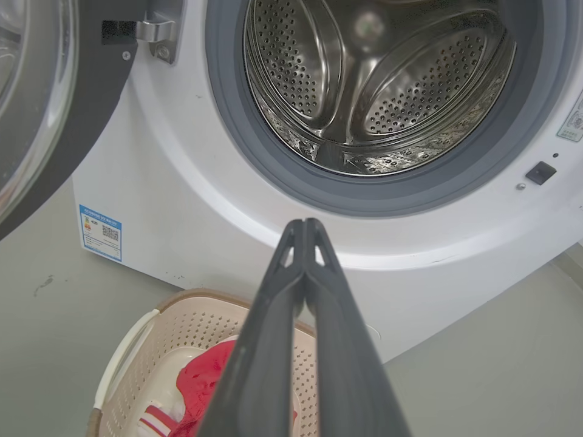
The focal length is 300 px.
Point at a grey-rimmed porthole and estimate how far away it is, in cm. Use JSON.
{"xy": [302, 117], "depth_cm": 74.1}
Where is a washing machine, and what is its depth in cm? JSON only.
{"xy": [424, 122], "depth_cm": 70.6}
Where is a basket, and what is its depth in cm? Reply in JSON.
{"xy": [197, 319], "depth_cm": 45.8}
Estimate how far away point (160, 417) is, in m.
0.418
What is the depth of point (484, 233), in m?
0.380
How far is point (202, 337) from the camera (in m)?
0.487
